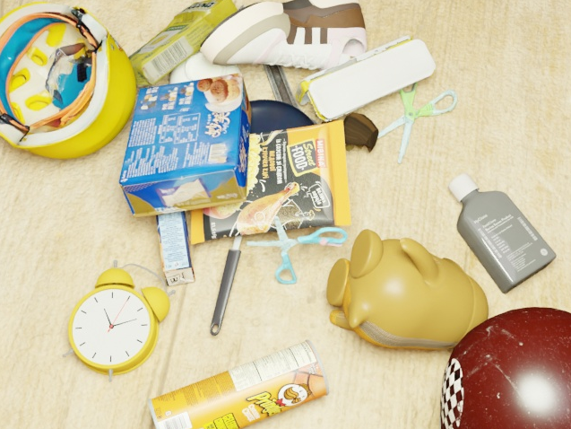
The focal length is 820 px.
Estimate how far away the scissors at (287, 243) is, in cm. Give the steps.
Edges: (279, 282), (343, 229)
Physical span across the line of sight ≈ 11.3 cm
Span in the image = sqrt((343 - 279)^2 + (282 - 229)^2) = 83 px
Distance = focal length * physical span / span in the image = 820 * 11.3 / 83 = 111.6 cm
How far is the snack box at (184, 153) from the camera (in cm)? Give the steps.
Edges: (184, 82), (183, 210)
Physical span across the line of sight ≈ 17.5 cm
Span in the image = sqrt((184 - 183)^2 + (210 - 82)^2) = 128 px
Distance = focal length * physical span / span in the image = 820 * 17.5 / 128 = 112.1 cm
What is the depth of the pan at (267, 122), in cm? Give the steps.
Edges: (257, 99), (216, 335)
Physical span across the line of sight ≈ 33.6 cm
Span in the image = sqrt((257 - 216)^2 + (335 - 99)^2) = 240 px
Distance = focal length * physical span / span in the image = 820 * 33.6 / 240 = 114.8 cm
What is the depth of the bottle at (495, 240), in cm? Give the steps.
Edges: (456, 176), (531, 276)
Physical span across the line of sight ≈ 17.9 cm
Span in the image = sqrt((531 - 456)^2 + (276 - 176)^2) = 125 px
Distance = focal length * physical span / span in the image = 820 * 17.9 / 125 = 117.4 cm
